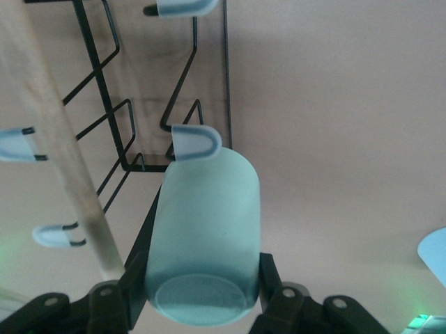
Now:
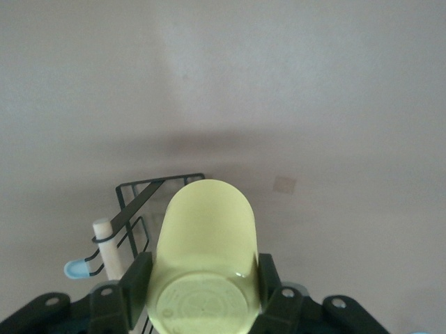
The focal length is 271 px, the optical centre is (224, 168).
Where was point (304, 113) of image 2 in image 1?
out of view
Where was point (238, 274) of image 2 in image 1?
moved
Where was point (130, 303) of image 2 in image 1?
on the gripper
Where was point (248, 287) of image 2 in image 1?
moved
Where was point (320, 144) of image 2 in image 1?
out of view
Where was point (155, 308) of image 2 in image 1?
moved
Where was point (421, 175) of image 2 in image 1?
out of view
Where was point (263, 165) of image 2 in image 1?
out of view
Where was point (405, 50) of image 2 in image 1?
out of view
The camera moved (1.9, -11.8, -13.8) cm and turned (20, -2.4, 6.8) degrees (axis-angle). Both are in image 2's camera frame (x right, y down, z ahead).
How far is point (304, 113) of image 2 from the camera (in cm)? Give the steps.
Same point in image 1: out of view, so can't triangulate
Estimated depth ≈ 36.0 cm
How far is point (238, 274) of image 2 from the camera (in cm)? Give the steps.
Same point in image 1: it moved, so can't triangulate
Estimated depth ≈ 12.5 cm
